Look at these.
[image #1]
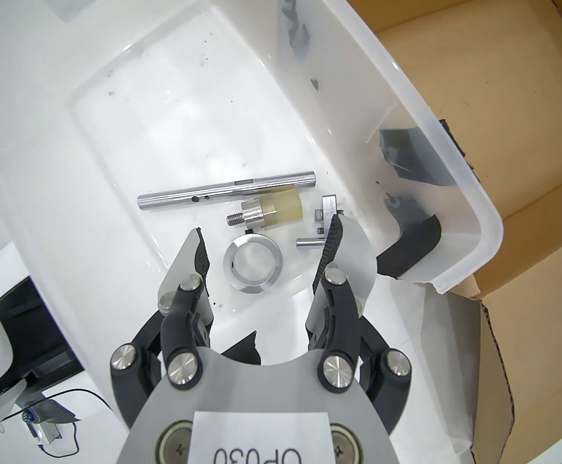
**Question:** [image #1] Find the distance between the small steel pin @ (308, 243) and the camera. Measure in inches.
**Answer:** 7.5in

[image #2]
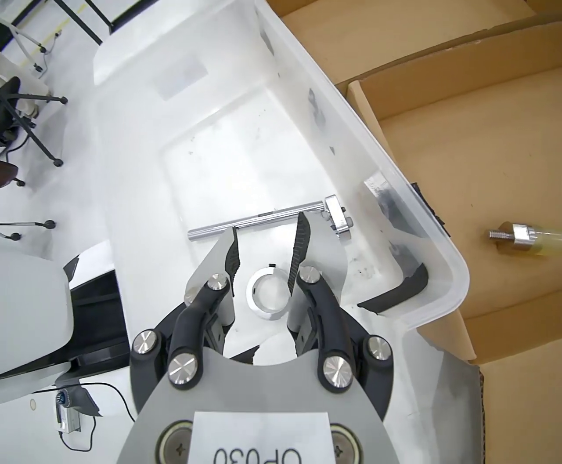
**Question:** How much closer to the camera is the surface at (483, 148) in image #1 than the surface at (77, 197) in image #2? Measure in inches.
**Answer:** 45.4in

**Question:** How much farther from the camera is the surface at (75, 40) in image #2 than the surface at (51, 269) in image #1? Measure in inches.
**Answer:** 65.6in

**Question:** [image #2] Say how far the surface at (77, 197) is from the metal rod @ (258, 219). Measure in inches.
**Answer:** 65.8in

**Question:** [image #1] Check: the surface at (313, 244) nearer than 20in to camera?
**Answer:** yes

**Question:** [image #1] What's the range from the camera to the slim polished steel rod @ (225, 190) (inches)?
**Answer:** 7.5in

